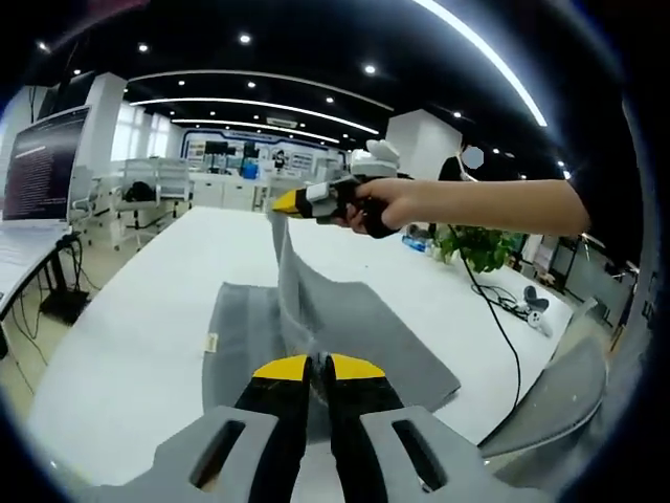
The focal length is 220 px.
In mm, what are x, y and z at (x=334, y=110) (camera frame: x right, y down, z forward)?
(158, -3328, 4333)

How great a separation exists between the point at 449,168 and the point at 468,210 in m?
1.824

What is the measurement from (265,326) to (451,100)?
3894mm

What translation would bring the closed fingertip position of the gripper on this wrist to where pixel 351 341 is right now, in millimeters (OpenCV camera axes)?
(43, 97, 238)

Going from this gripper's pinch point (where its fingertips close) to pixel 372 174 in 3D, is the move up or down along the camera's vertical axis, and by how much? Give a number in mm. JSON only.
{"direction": "up", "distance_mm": 159}

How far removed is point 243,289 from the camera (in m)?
0.433

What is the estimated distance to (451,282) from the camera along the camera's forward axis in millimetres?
767

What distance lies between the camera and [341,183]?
282mm

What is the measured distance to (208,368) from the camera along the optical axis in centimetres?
23.3

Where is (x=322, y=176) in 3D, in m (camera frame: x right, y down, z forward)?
(-0.082, -1.376, 3.722)

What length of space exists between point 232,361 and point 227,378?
0.108 ft

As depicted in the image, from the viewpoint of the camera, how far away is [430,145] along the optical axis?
10.004 ft

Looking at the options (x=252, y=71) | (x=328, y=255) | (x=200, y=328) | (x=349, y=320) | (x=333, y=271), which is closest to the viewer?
(x=200, y=328)

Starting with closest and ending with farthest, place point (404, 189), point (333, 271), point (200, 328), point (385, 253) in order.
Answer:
point (404, 189) < point (200, 328) < point (333, 271) < point (385, 253)

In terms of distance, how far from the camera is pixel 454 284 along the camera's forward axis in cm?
75.1

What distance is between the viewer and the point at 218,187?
242.2 centimetres

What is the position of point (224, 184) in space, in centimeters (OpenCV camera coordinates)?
(-127.6, -87.0, 244.5)

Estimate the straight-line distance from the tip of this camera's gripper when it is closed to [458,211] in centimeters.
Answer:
20.0

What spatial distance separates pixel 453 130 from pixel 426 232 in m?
3.380

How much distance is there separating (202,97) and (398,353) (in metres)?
5.804

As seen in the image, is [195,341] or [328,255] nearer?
[195,341]

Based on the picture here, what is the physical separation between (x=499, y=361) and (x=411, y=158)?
349.3cm

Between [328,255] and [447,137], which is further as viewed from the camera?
[447,137]

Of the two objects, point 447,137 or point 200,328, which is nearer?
point 200,328

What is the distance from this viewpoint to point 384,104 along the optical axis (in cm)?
339.8

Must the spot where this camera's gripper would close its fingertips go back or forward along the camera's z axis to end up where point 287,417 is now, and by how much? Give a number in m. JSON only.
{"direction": "back", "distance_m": 0.065}

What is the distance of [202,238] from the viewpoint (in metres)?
0.636
